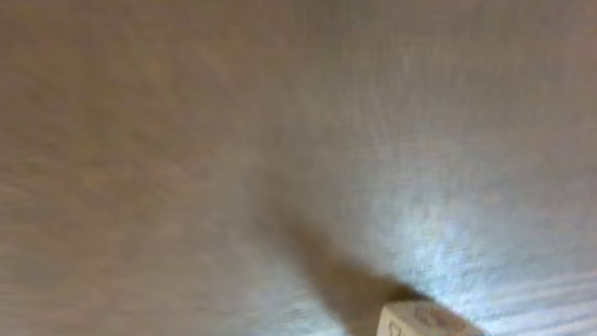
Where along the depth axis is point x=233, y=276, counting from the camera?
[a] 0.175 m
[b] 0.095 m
a

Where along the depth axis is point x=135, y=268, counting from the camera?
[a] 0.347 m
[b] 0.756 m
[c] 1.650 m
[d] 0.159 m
d

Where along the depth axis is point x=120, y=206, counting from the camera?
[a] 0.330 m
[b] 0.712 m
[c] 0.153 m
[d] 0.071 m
c

